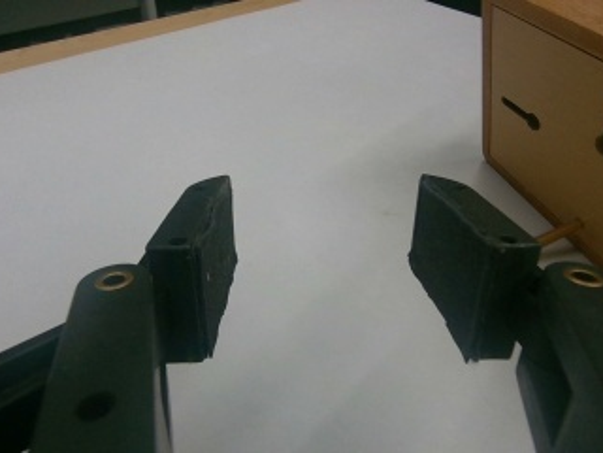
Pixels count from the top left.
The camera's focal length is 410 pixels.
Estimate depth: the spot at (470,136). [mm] About 305 mm
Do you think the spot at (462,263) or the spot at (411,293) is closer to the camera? The spot at (462,263)
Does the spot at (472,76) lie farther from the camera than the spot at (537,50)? Yes
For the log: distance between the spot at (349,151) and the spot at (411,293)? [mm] About 119 mm
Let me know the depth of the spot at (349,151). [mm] About 278 mm
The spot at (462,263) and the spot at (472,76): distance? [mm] About 361 mm
